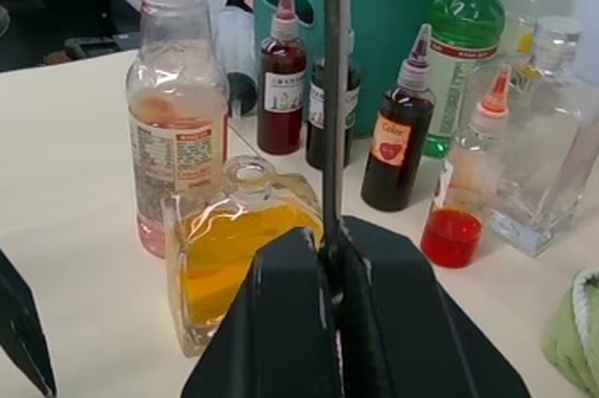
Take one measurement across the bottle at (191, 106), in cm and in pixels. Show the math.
Real span ≈ 6.0 cm
Edge pixels: (128, 106), (226, 106)
Span in pixels = 226 - 128 = 98 px
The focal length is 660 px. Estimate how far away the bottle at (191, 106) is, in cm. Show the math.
Distance = focal length · real span / span in pixels = 660 · 6.0 / 98 = 40.4 cm
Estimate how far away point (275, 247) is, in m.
0.081
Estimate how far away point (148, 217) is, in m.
0.447
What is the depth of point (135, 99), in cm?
40.7
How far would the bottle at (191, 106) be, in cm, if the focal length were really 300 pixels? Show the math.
Distance = focal length · real span / span in pixels = 300 · 6.0 / 98 = 18.4 cm
